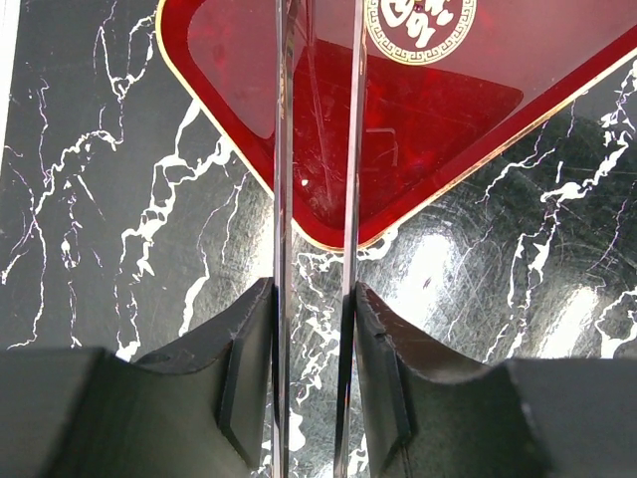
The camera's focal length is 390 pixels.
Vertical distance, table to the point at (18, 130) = 0.0 cm.
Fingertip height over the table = 8.7 cm.
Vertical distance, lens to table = 22.7 cm.
